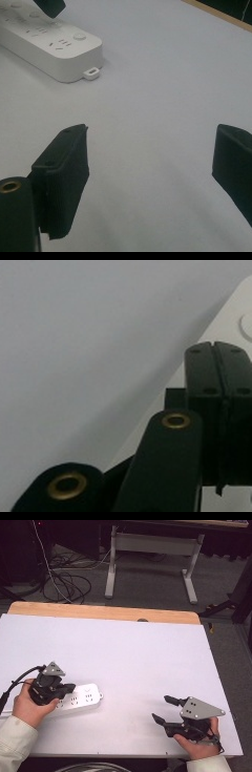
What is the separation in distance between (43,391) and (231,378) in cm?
9.8

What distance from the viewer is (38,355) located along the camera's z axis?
0.544 ft

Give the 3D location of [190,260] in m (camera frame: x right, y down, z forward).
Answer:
(0.037, -0.072, 0.183)

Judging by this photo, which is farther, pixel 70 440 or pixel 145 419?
pixel 70 440

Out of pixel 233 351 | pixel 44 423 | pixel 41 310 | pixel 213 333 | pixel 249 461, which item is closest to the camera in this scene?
pixel 249 461

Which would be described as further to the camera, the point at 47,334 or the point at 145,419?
the point at 47,334

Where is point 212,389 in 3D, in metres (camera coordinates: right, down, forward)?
(0.022, 0.001, 0.083)

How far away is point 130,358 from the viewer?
0.531 feet

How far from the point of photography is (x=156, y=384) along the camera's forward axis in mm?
156

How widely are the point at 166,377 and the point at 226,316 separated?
0.042 meters

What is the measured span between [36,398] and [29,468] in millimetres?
31

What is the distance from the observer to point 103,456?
0.145 metres

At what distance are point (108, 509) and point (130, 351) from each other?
0.345ft

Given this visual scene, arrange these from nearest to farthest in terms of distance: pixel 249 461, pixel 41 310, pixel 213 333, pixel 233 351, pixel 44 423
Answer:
pixel 249 461
pixel 233 351
pixel 213 333
pixel 44 423
pixel 41 310

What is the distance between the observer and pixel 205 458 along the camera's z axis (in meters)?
0.083

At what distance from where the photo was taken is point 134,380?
0.516 feet

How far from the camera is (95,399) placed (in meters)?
0.155

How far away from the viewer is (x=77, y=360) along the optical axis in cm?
16.3

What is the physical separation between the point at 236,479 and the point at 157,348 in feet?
0.305

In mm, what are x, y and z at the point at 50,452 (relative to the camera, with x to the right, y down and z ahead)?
(-31, 28, 147)

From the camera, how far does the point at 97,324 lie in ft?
0.560

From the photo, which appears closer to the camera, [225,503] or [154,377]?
[225,503]

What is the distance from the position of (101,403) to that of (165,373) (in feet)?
0.108
